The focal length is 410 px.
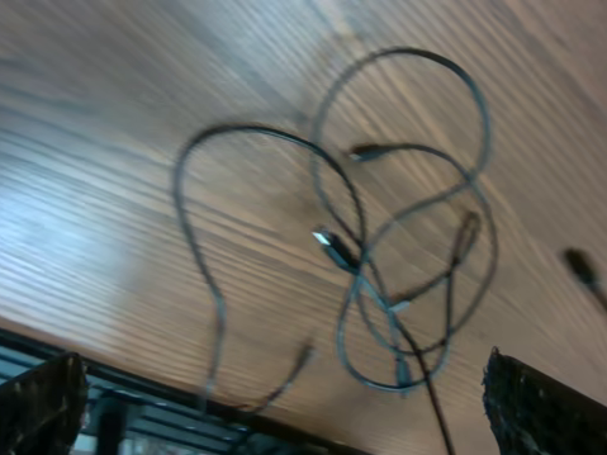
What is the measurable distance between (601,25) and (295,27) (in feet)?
0.886

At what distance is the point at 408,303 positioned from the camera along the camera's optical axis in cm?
46.3

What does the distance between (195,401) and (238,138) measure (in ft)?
0.952

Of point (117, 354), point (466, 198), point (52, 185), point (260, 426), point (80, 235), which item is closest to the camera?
point (52, 185)

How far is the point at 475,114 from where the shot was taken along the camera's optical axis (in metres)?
0.366

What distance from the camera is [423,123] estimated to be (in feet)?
1.164

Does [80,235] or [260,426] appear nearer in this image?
[80,235]

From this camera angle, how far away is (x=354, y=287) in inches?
16.81

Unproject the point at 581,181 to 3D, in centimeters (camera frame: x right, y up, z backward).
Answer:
(29.4, 4.8, -44.5)

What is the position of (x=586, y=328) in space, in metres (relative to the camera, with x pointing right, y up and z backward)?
(0.404, -0.145, -0.598)

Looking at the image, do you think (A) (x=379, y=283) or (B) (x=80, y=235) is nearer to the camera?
(B) (x=80, y=235)

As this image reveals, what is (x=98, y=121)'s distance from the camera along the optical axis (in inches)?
11.01

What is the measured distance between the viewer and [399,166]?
370 millimetres

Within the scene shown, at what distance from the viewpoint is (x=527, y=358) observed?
1.943 feet

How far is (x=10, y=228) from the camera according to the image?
0.298 meters

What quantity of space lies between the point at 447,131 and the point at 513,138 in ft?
0.244

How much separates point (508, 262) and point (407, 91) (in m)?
0.256

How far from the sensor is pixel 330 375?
48.8 centimetres

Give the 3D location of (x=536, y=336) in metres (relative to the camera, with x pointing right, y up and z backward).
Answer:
(0.318, -0.149, -0.570)

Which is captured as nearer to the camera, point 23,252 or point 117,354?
point 23,252

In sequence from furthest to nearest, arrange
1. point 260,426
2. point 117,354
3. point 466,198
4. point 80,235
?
1. point 260,426
2. point 466,198
3. point 117,354
4. point 80,235

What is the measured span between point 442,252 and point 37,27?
0.395 metres

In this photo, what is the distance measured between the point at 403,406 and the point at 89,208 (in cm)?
47.2
